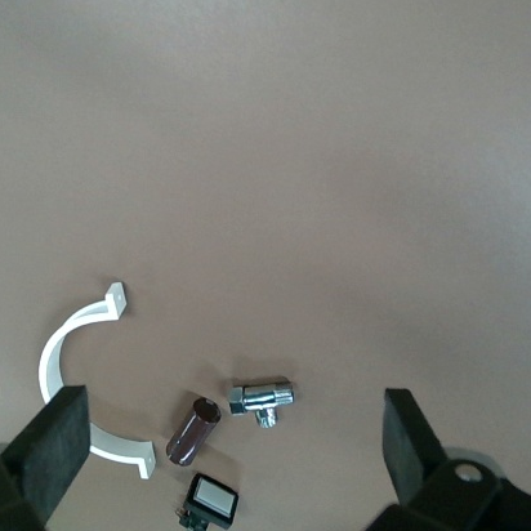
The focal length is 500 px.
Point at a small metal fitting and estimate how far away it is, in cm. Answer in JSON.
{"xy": [260, 398], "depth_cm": 45.4}
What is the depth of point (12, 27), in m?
0.398
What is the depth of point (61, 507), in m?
0.538
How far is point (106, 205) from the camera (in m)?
0.434
